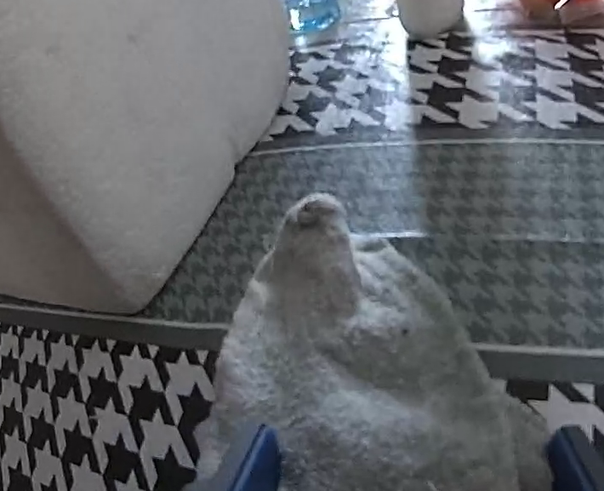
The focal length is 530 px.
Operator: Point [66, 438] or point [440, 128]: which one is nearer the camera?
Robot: Point [66, 438]
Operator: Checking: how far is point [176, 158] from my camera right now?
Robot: About 207 mm
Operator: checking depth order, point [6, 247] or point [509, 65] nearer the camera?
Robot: Point [6, 247]
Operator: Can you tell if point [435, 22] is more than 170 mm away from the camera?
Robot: Yes
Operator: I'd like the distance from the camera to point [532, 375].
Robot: About 127 mm
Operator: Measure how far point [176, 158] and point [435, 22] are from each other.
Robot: About 187 mm
